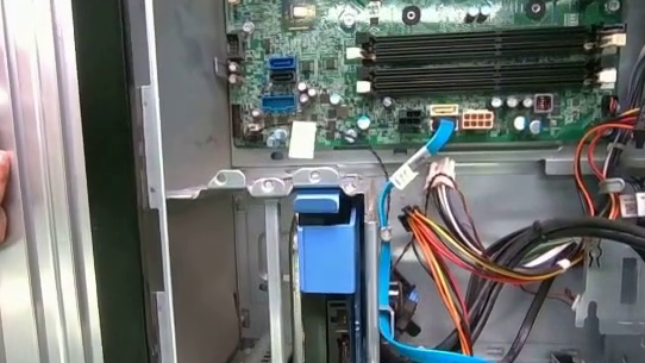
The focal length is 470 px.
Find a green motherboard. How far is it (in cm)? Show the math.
Position in the image: (370, 33)
Edges: (227, 38), (602, 38)
Apparent size = 602 − 227 = 375 px
Physical size ≈ 23.3 cm
Distance = focal length × physical size / apparent size = 470 × 23.3 / 375 = 29.2 cm
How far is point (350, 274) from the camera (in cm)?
18.2
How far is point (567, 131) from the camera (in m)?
0.30
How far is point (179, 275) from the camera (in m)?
0.24
